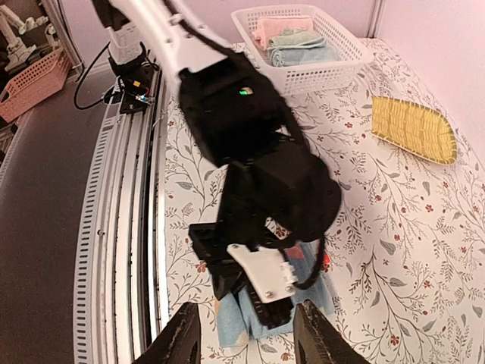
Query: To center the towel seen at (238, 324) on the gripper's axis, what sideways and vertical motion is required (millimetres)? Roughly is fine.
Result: Left 8 millimetres, down 218 millimetres.
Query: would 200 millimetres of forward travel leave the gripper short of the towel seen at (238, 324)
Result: No.
